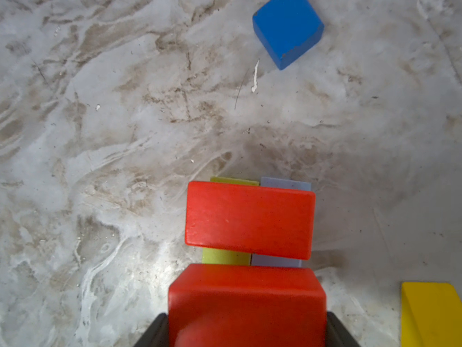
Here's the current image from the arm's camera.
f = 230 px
the green brick located at (226,255) distance from lens ... 4.8 inches.
length estimate for the red brick located at (249,220) ... 2.3 inches.
measured depth of the red brick located at (249,220) ... 4.2 inches.
depth reading for the yellow wedge ... 4.9 inches.
